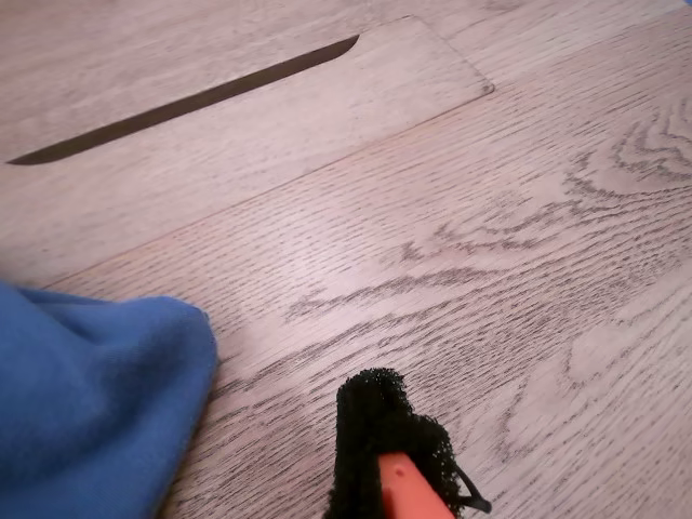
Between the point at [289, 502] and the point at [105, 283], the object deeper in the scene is the point at [105, 283].
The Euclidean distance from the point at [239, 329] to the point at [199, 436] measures 4.2 cm.
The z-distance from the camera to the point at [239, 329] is 15.6 cm.
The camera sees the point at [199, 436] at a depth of 13.8 cm.
